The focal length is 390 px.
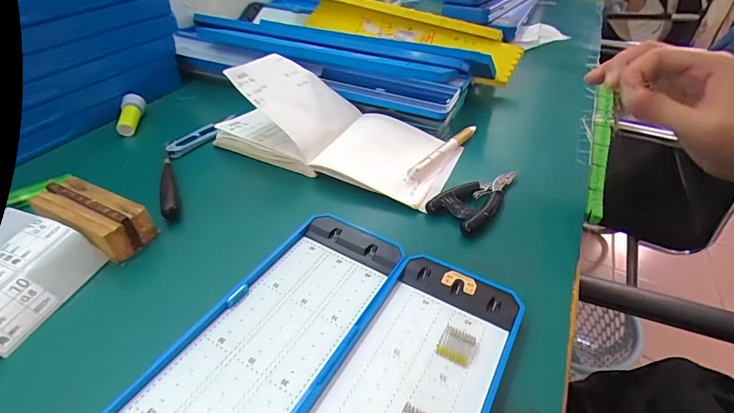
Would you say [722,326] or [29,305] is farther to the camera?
[722,326]

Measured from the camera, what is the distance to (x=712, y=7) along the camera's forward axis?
1.413 meters

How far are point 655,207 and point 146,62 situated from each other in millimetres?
995

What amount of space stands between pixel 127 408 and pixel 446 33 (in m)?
0.583

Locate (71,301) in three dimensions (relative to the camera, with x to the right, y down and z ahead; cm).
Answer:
(-20.8, 6.7, 27.3)

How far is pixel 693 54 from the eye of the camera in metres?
0.267

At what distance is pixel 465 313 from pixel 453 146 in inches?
8.49

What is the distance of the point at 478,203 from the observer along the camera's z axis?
0.351 m

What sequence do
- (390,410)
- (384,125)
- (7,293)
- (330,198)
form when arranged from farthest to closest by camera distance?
(384,125), (330,198), (7,293), (390,410)

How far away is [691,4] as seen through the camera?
4.777ft

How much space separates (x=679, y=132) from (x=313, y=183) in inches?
11.81

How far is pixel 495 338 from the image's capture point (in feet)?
0.823

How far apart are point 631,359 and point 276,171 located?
85.5 cm

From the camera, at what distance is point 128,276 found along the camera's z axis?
11.86 inches

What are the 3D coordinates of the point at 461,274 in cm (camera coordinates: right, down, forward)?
(6.9, 5.0, 28.5)

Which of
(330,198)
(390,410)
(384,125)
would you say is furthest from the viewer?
(384,125)

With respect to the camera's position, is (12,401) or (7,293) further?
(7,293)

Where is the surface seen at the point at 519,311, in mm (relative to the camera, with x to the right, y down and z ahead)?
(102, 70, 259)

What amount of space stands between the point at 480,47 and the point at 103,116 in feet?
1.682

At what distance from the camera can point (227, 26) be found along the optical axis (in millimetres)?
596

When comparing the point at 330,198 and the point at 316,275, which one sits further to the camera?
the point at 330,198

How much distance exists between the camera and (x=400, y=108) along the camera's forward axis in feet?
1.488

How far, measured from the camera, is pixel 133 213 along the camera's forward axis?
304 mm
